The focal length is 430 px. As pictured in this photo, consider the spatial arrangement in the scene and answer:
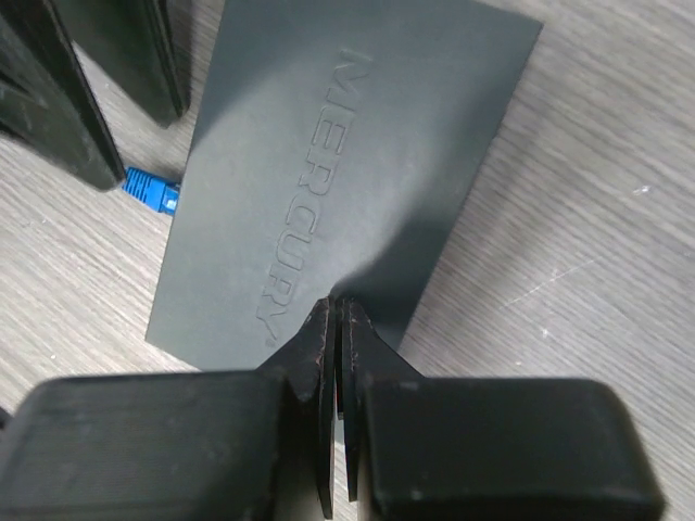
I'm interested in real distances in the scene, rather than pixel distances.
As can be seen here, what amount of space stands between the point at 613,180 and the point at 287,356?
125 mm

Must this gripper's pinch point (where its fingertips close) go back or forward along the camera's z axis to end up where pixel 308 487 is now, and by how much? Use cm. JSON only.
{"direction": "back", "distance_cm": 8.7}

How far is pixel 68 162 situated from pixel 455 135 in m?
0.13

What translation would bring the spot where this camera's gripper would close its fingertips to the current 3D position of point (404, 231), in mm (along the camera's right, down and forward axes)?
(21, -27, -7)

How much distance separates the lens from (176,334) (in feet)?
0.57

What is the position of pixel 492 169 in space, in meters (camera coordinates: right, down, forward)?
(0.052, -0.033, 0.153)

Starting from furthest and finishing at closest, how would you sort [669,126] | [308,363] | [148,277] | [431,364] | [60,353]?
[60,353] > [148,277] > [431,364] > [669,126] > [308,363]

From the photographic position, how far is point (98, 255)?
0.688ft

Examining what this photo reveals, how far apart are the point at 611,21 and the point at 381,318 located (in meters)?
0.12

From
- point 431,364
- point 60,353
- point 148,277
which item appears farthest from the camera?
point 60,353

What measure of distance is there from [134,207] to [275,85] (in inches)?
3.94

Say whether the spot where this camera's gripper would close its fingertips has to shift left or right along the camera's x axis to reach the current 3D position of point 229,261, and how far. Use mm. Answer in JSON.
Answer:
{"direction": "left", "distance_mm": 42}

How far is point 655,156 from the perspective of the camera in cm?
13.9

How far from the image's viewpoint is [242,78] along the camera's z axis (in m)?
0.15

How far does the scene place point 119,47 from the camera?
0.15 metres

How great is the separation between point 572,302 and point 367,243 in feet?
0.26

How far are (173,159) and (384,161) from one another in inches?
4.04

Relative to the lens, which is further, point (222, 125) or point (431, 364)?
point (431, 364)

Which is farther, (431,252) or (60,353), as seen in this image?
(60,353)

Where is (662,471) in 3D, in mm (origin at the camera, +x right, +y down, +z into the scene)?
(118, 80, 159)

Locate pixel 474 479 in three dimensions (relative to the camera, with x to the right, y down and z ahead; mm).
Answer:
(9, 16, 30)

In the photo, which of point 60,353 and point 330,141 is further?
point 60,353

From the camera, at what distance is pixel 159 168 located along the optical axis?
0.624 feet

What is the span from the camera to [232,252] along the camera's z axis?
16.0 cm

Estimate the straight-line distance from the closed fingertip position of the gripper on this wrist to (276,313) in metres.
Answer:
0.03

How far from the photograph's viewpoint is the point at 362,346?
100mm

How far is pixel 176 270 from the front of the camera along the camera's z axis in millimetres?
169
